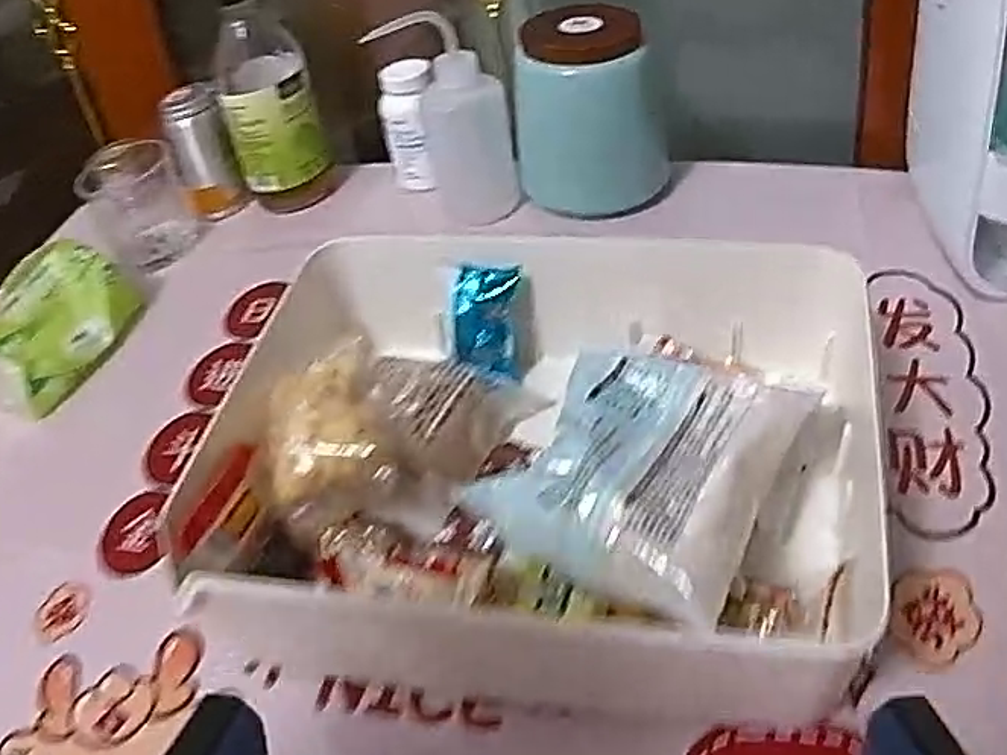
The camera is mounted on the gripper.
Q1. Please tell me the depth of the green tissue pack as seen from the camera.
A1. It's roughly 600 mm from the lens.

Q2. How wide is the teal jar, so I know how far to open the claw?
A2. The teal jar: about 97 mm.

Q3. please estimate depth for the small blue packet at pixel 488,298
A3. 506 mm or so.

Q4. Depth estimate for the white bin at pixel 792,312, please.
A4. 495 mm from the camera.

